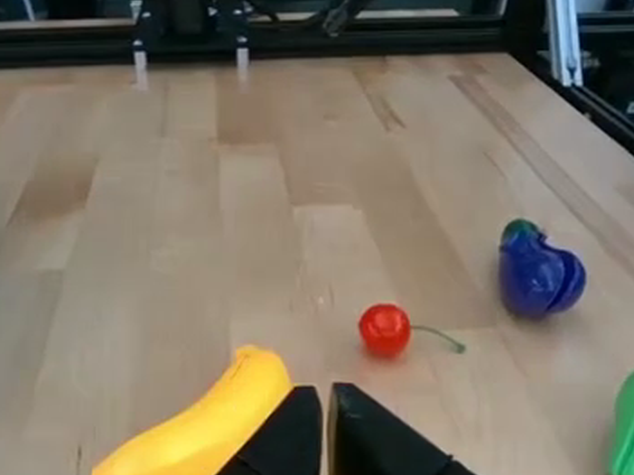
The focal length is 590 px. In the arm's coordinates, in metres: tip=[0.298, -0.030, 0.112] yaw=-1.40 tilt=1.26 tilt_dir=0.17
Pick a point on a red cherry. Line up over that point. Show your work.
Red cherry: pixel (383, 324)
Where the gripper would land: below the image
Offset right in the image ~ 0.043 m
Offset up in the image ~ 0.142 m
Image right, in the arm's axes = (cos(yaw), sin(yaw)) = (cos(-1.40), sin(-1.40)) = (0.170, -0.985)
Image up, in the arm's axes = (-sin(yaw), cos(yaw)) = (0.985, 0.170)
Move = offset right * image right + offset up * image up = 0.043 * (0.170, -0.985) + 0.142 * (0.985, 0.170) = (0.147, -0.018) m
Target = tip + move = (0.298, -0.030) + (0.147, -0.018) = (0.445, -0.048) m
Length of the move = sqrt(0.147**2 + (-0.018)**2) = 0.148 m
Lined up already (within 0.02 m)? 0.148 >= 0.02, so no
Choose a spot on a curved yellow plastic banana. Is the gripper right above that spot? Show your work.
Curved yellow plastic banana: pixel (159, 468)
Where the gripper would land: below the image
Offset right in the image ~ -0.051 m
Offset up in the image ~ 0.057 m
Image right, in the arm's axes = (cos(yaw), sin(yaw)) = (cos(-1.40), sin(-1.40)) = (0.170, -0.985)
Image up, in the arm's axes = (-sin(yaw), cos(yaw)) = (0.985, 0.170)
Move = offset right * image right + offset up * image up = -0.051 * (0.170, -0.985) + 0.057 * (0.985, 0.170) = (0.047, 0.060) m
Target = tip + move = (0.298, -0.030) + (0.047, 0.060) = (0.345, 0.030) m
Length of the move = sqrt(0.047**2 + 0.060**2) = 0.076 m
Lined up (within 0.02 m)? 0.076 >= 0.02, so no
